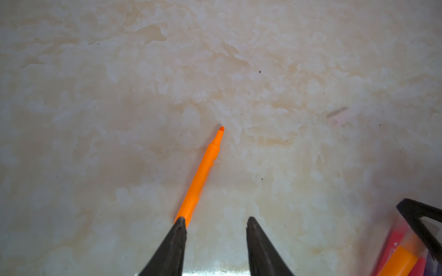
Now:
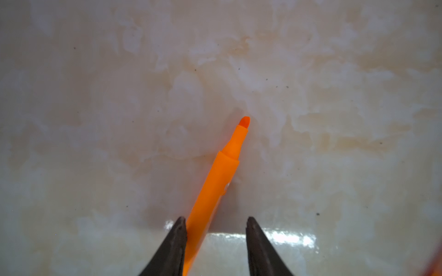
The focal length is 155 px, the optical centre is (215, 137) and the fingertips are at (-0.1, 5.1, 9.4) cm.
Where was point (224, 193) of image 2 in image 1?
[212, 165]
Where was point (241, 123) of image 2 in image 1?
[220, 129]
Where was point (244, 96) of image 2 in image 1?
[221, 117]
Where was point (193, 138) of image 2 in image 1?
[194, 138]
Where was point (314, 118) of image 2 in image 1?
[255, 129]
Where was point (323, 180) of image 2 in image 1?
[263, 160]
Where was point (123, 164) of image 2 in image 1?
[152, 153]
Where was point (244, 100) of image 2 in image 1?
[221, 119]
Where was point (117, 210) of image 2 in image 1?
[145, 182]
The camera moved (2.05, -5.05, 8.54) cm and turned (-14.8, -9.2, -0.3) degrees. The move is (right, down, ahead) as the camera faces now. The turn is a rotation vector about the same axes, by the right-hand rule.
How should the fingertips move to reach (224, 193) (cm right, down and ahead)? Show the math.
In image 1: (212, 165)
Lens distortion: small
With the camera's turn undone = (212, 165) rotated by (14.8, 9.2, 0.3) degrees = (237, 125)
Parallax in y = 125 - 193 = -68 px
Pixels from centre = 125 - 137 = -12 px
Depth = (focal length × move down - pixels from centre × move ahead) / parallax = (155 × (-5.05) - (-12) × 8.54) / (-68) = (-782.75 - (-102.48)) / (-68) = -680.27 / (-68) = 10.0 cm
Right of the camera ≈ 0.6 cm
Down from the camera ≈ 3.4 cm
From the fingertips = (right, down, depth) - fingertips = (0.6, 3.4, 10.0) - (-0.1, 5.1, 9.4) = (0.7, -1.7, 0.6) cm
Between the fingers? maybe
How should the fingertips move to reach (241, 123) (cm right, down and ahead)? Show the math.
In image 1: (220, 129)
Lens distortion: small
With the camera's turn undone = (220, 129) rotated by (14.8, 9.2, 0.3) degrees = (246, 87)
Parallax in y = 87 - 123 = -36 px
Pixels from centre = 87 - 137 = -50 px
Depth = (focal length × move down - pixels from centre × move ahead) / parallax = (155 × (-5.05) - (-50) × 8.54) / (-36) = (-782.75 - (-427)) / (-36) = -355.75 / (-36) = 9.9 cm
Right of the camera = (x - centre x) × depth / focal length = (241 - 215) × 9.9 / 155 = 1.7 cm
Down from the camera = (y - centre y) × depth / focal length = (123 - 137) × 9.9 / 155 = -0.9 cm
From the fingertips = (right, down, depth) - fingertips = (1.7, -0.9, 9.9) - (-0.1, 5.1, 9.4) = (1.8, -6.0, 0.5) cm
Between the fingers? no
